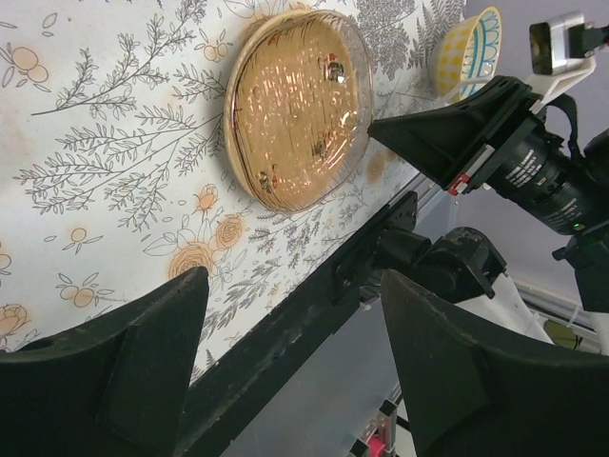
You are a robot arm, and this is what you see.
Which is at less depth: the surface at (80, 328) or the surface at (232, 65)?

Should be the surface at (80, 328).

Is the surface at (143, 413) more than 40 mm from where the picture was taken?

yes

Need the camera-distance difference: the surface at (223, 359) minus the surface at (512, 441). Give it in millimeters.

288 mm, approximately.

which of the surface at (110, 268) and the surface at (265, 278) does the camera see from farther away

I think the surface at (265, 278).

